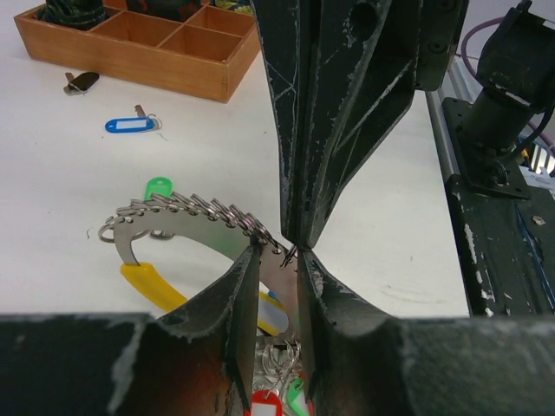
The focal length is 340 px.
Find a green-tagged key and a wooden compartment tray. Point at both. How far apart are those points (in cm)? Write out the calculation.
Green-tagged key: at (160, 185), depth ≈ 30.6 cm
Wooden compartment tray: at (218, 35), depth ≈ 44.4 cm
Offset across the image ≈ 21.0 cm
Depth offset = 44.4 - 30.6 = 13.8 cm
Total distance = √(offset across the image² + depth offset²) = √(21.0² + 13.8²) = 25.1 cm
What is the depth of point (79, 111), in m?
0.366
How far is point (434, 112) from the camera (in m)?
0.478
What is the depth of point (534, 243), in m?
0.318
